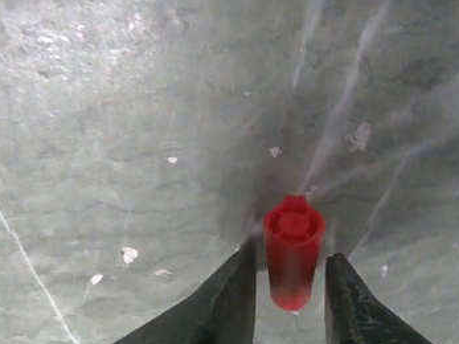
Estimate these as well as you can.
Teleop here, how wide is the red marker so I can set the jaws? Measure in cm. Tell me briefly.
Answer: Probably around 1.2 cm.
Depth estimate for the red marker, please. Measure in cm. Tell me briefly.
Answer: Maybe 13.1 cm.
